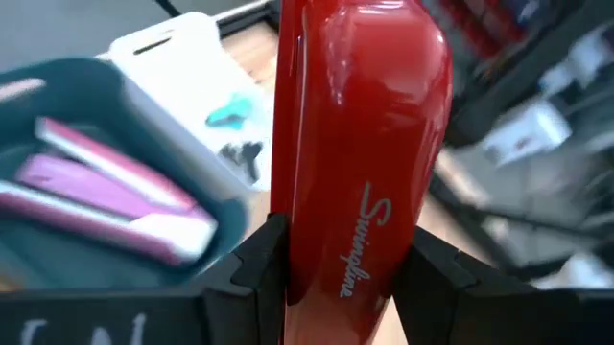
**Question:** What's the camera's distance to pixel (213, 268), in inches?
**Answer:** Around 3 in.

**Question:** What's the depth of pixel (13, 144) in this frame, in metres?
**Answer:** Roughly 0.25 m from the viewpoint.

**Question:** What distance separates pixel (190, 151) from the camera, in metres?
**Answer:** Approximately 0.29 m.

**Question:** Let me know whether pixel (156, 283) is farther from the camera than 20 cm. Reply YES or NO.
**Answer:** YES.

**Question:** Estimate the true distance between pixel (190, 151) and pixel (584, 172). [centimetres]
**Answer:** ~533 cm

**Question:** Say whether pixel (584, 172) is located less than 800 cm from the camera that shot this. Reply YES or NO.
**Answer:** YES.

